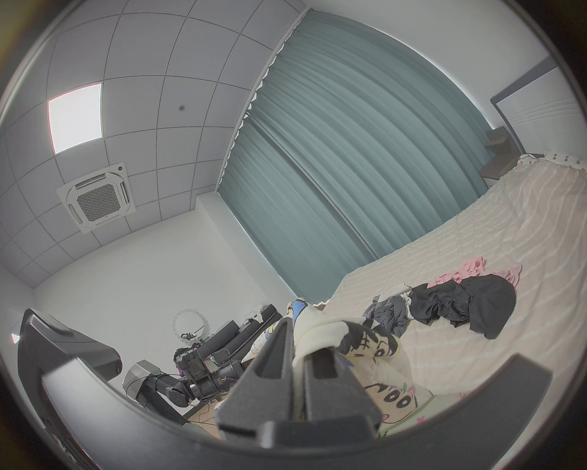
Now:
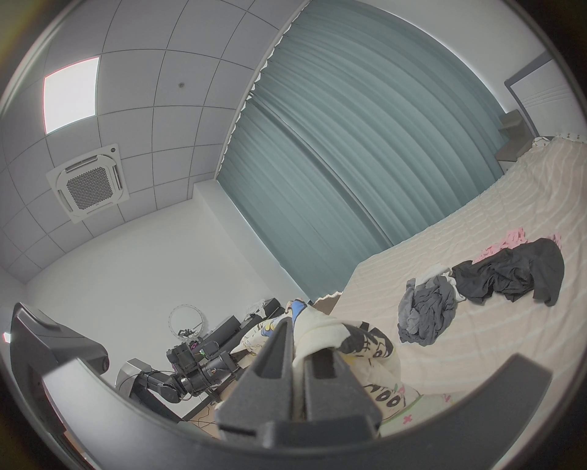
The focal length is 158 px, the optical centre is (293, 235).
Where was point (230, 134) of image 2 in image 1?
[230, 150]
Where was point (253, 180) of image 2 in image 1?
[251, 195]
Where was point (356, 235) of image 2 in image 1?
[344, 248]
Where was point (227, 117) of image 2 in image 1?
[226, 134]
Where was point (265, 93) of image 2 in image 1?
[260, 113]
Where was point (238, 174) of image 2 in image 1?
[238, 188]
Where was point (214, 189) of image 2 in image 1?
[215, 201]
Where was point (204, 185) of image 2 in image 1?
[206, 197]
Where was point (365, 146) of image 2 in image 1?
[351, 167]
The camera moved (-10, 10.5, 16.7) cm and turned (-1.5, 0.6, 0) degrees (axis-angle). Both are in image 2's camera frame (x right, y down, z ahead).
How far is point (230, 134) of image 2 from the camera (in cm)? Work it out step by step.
In image 1: (230, 150)
Lens distortion: too large to triangulate
Estimated depth ≈ 213.2 cm
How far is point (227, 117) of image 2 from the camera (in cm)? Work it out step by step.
In image 1: (226, 134)
Lens distortion: too large to triangulate
Estimated depth ≈ 182.7 cm
